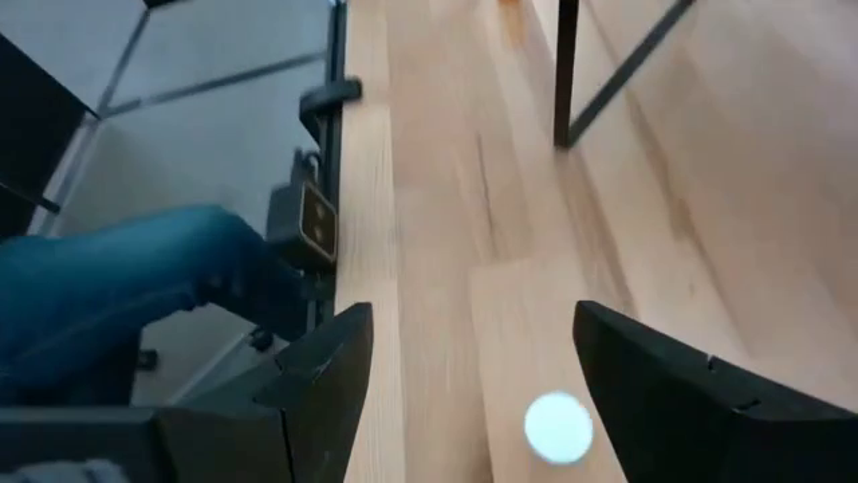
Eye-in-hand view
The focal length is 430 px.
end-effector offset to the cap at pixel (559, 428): 40 millimeters to the right / 72 millimeters down / 37 millimeters forward.
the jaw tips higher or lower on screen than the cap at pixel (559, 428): Higher.
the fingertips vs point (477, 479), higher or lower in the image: Higher.
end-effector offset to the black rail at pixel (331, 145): 95 millimeters to the left / 5 millimeters up / 275 millimeters forward.
